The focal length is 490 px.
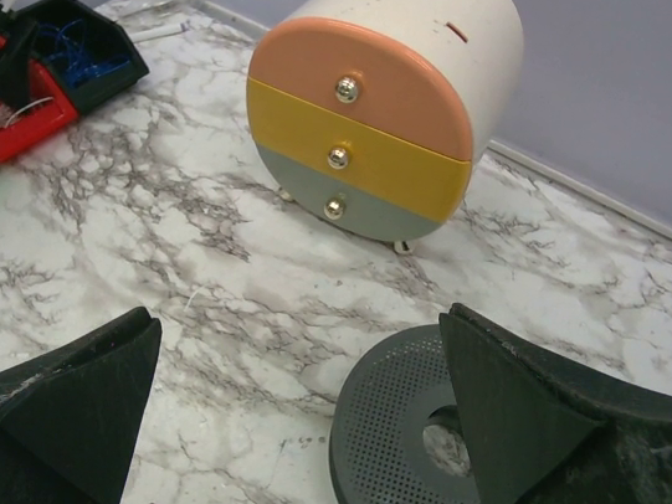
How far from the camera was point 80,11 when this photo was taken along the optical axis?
2.224ft

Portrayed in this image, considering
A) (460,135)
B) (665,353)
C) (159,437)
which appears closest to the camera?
(460,135)

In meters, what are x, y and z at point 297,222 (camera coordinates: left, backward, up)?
(0.046, -0.580, 0.035)

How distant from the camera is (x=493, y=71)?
1.375ft

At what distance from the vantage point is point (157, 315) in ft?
1.646

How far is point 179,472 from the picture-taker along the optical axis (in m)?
0.420

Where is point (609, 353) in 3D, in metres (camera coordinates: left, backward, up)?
(-0.283, -0.511, -0.105)

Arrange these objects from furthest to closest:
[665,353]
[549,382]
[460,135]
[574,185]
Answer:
[574,185] > [665,353] > [460,135] > [549,382]

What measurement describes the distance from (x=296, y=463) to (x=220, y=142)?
0.417 m

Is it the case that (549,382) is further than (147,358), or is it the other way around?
(147,358)

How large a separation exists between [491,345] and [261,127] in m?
0.428

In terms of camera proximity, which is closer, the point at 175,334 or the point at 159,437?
the point at 159,437

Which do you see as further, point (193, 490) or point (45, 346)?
point (45, 346)

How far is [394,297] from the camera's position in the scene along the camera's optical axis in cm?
53.2

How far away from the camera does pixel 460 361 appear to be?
0.130 m

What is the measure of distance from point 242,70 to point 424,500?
630mm

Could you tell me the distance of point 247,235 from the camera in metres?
0.566

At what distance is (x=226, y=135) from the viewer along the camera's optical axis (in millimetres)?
654

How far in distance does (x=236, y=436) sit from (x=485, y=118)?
0.355 meters

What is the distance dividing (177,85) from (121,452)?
684 mm

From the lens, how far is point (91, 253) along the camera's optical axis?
53.9 centimetres

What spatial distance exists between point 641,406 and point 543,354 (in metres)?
0.031

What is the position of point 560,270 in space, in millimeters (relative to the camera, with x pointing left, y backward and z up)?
(-257, -566, -21)
